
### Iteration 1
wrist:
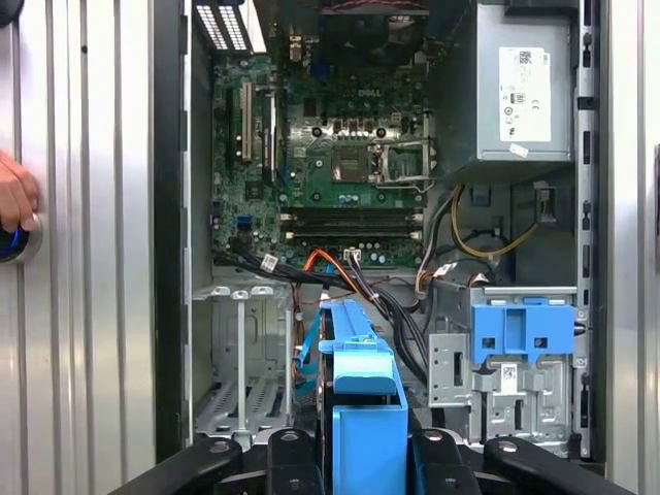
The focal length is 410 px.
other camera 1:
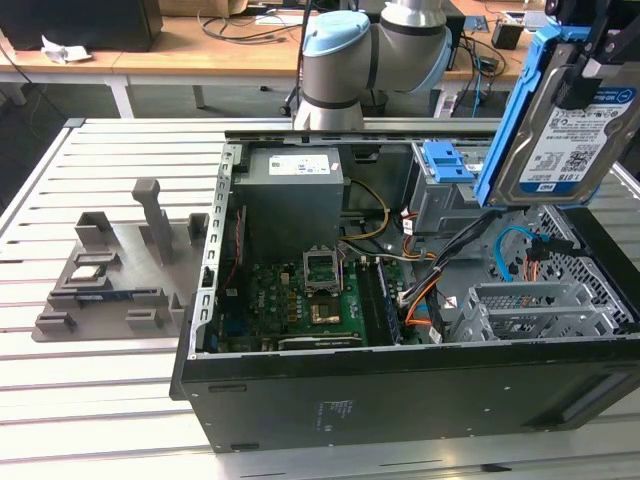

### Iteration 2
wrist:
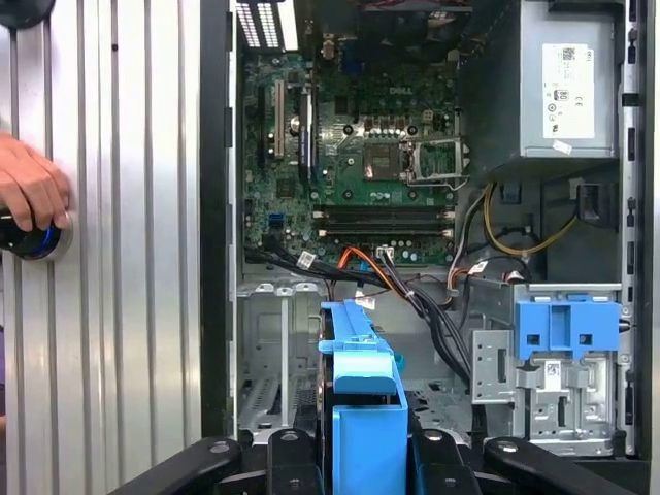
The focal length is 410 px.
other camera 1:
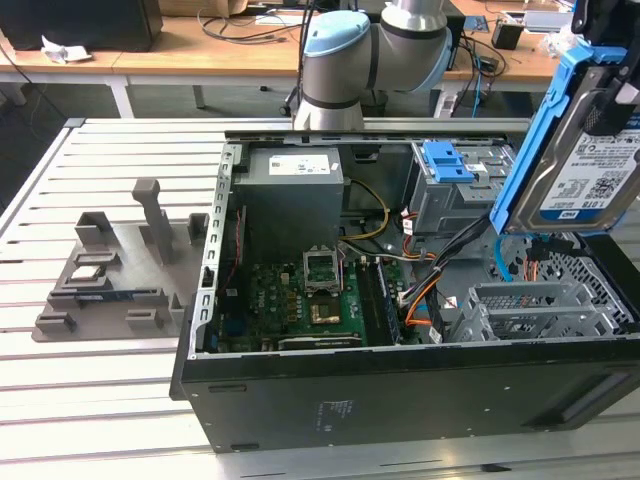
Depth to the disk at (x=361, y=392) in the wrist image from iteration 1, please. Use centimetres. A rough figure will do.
The disk at (x=361, y=392) in the wrist image from iteration 1 sits 12 cm from the camera.
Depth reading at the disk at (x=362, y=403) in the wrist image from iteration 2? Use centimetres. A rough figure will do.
The disk at (x=362, y=403) in the wrist image from iteration 2 has a depth from the camera of 12 cm.
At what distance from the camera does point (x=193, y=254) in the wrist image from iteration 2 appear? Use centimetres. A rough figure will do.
The estimated depth of point (x=193, y=254) in the wrist image from iteration 2 from the camera is 49 cm.
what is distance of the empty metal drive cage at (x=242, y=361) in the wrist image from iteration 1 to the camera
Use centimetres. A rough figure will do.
The distance between the lens and the empty metal drive cage at (x=242, y=361) in the wrist image from iteration 1 is 34 cm.
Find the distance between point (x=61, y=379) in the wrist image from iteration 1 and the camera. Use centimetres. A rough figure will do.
The depth of point (x=61, y=379) in the wrist image from iteration 1 is 49 cm.
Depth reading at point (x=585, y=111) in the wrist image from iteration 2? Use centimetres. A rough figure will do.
From where the picture was taken, point (x=585, y=111) in the wrist image from iteration 2 is about 33 cm away.
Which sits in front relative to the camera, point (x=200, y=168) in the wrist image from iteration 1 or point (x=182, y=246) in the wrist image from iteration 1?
Of point (x=200, y=168) in the wrist image from iteration 1 and point (x=182, y=246) in the wrist image from iteration 1, the lower depth value goes to point (x=182, y=246) in the wrist image from iteration 1.
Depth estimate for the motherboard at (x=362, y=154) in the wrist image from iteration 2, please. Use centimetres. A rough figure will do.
The camera sees the motherboard at (x=362, y=154) in the wrist image from iteration 2 at a depth of 47 cm.
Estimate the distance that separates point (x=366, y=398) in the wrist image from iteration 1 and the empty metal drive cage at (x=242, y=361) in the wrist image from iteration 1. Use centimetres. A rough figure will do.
From point (x=366, y=398) in the wrist image from iteration 1 to the empty metal drive cage at (x=242, y=361) in the wrist image from iteration 1 it is 24 cm.
